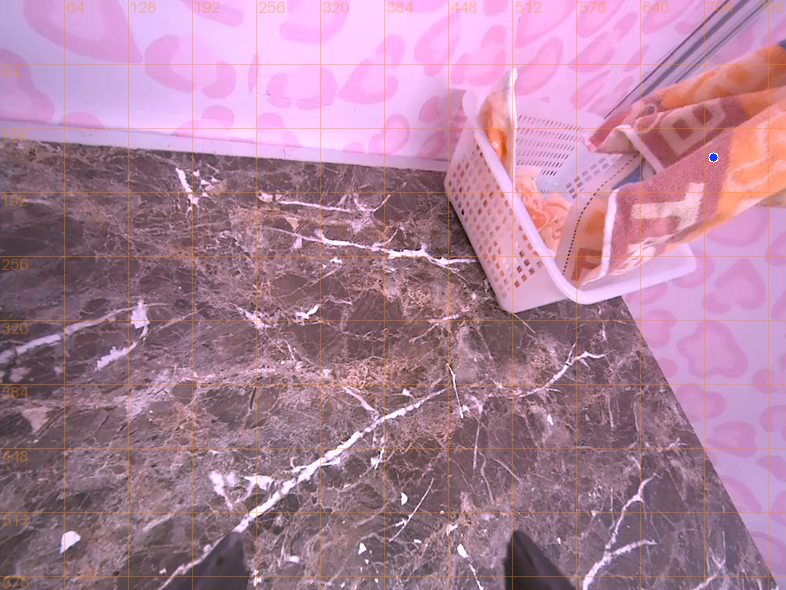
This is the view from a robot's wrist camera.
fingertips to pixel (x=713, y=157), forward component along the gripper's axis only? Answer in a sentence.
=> The fingertips would draw even with pixel (x=713, y=157) after a forward move of 0.187 m.
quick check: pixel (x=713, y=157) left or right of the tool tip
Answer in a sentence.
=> Relative to my fingers, pixel (x=713, y=157) is on my right.
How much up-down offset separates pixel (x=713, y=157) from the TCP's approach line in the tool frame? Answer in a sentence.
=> In the tool frame, the up-or-down offset from the tool line to pixel (x=713, y=157) is 0.076 m up.
